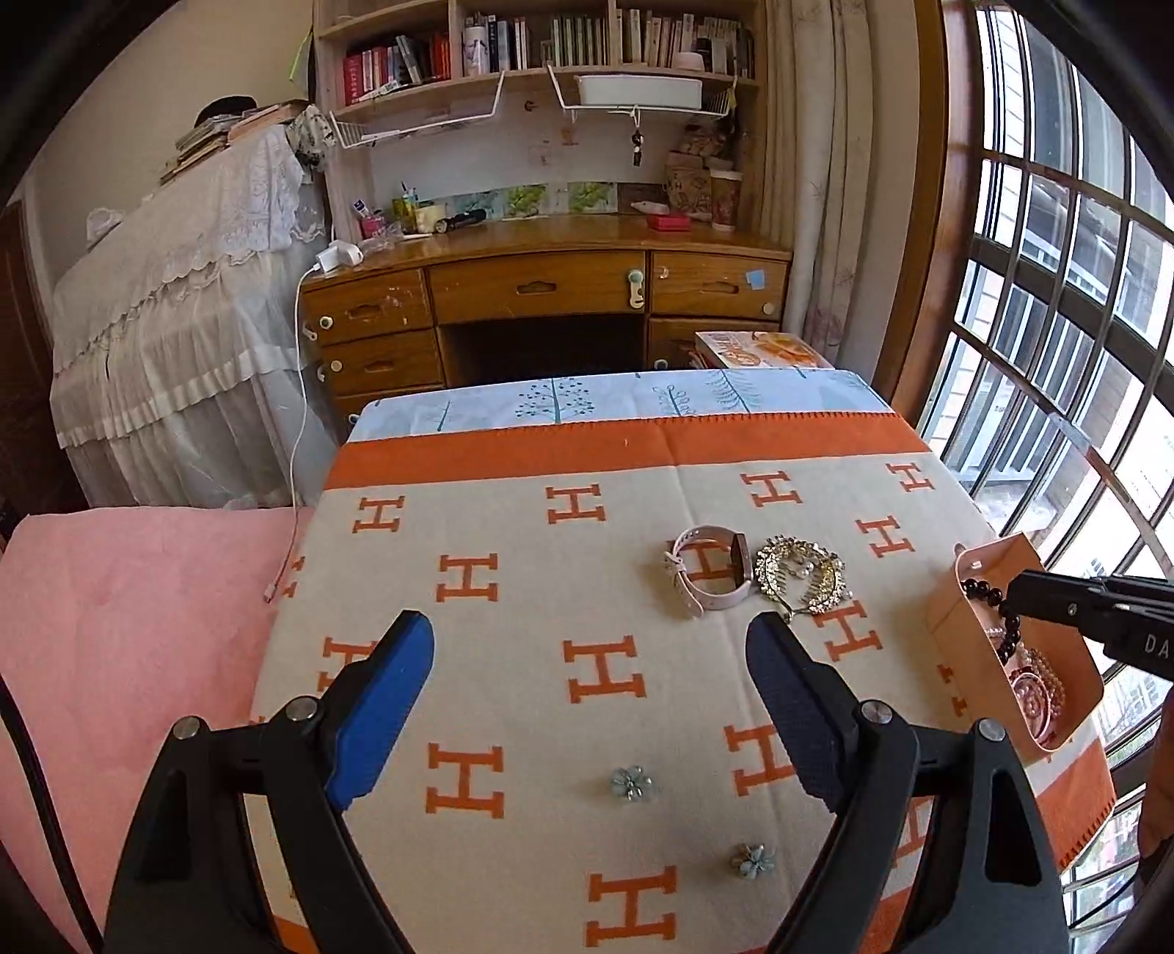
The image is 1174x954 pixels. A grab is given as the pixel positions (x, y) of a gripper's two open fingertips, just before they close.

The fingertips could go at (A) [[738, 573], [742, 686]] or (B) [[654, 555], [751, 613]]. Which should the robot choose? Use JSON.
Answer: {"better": "B", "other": "finger_hits_object"}

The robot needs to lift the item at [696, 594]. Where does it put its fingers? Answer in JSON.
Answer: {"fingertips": [[652, 553], [763, 583]]}

